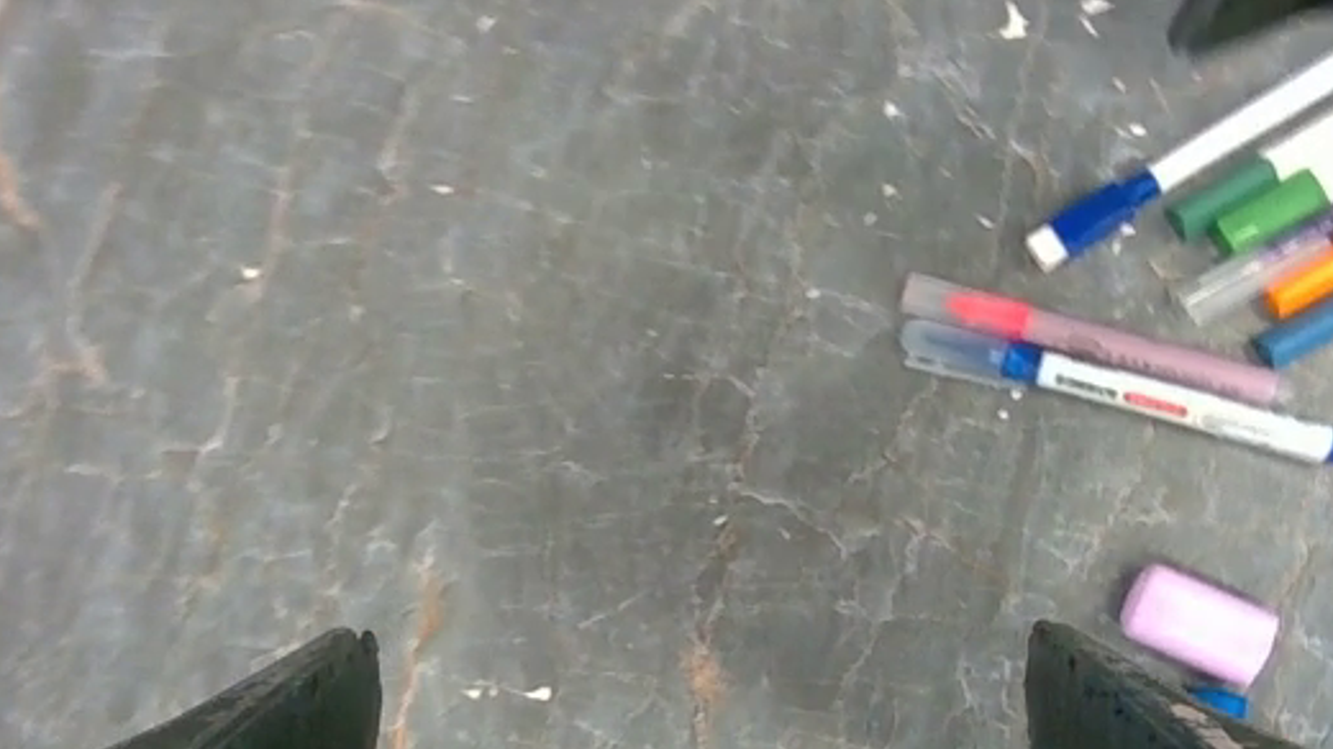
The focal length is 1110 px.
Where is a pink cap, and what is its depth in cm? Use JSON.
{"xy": [1180, 616], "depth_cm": 32.1}
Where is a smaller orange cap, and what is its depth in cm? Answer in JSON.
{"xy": [1303, 288], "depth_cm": 32.5}
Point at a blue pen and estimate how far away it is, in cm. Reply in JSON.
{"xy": [1090, 219], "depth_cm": 33.5}
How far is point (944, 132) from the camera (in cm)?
35.4
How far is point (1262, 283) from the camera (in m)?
0.326
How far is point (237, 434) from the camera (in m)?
0.401
